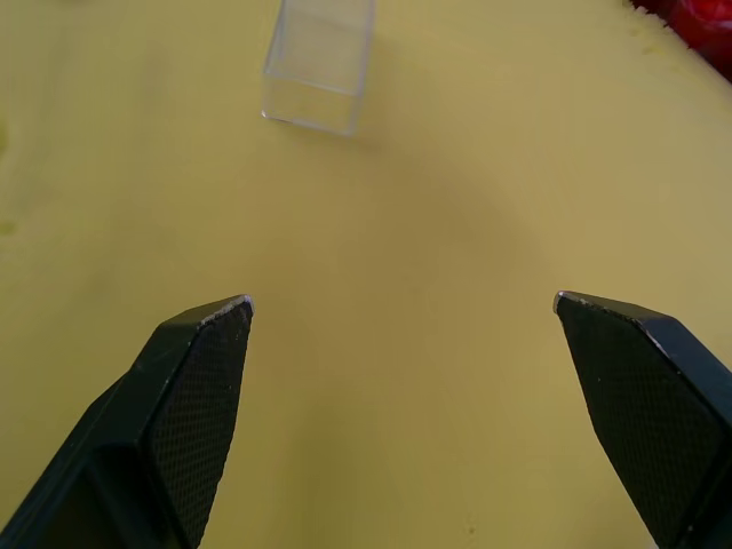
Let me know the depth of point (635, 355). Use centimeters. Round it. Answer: 7cm
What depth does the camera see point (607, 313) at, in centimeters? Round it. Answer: 8cm
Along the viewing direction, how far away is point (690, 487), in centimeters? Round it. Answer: 6cm
